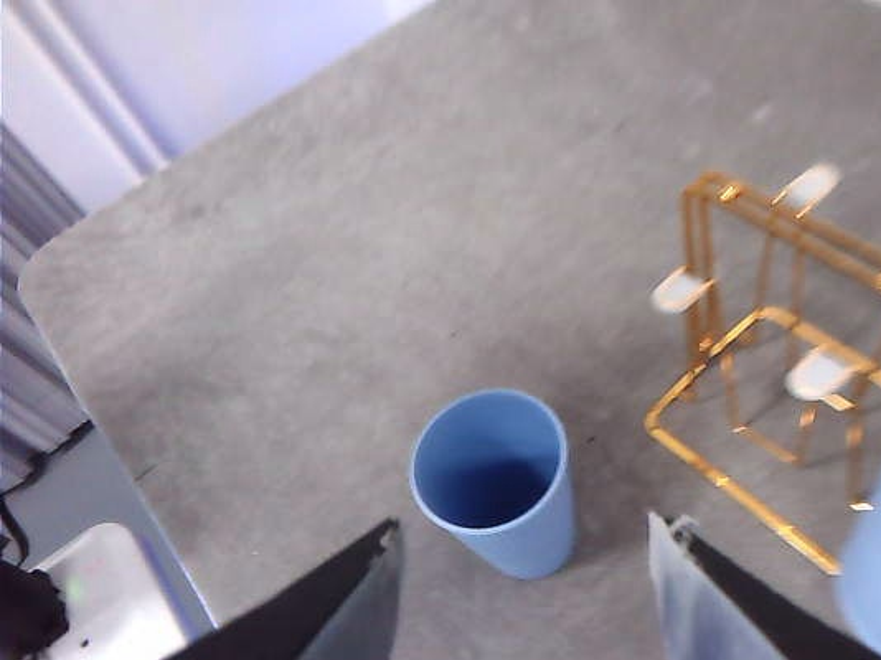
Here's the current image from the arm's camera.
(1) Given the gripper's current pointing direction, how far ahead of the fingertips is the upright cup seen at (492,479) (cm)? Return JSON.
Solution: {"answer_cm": 30.0}
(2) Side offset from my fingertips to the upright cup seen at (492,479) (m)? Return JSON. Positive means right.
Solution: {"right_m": -0.030}
